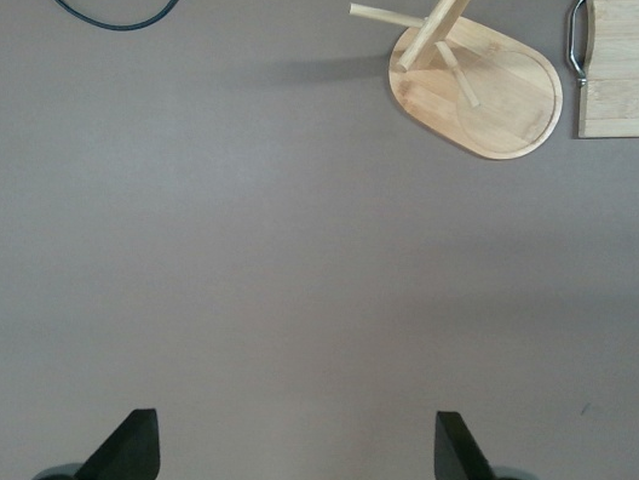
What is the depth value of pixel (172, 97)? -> 61.3cm
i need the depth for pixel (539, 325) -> 61.1cm
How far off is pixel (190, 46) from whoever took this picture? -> 60.5cm
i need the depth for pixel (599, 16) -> 55.4cm
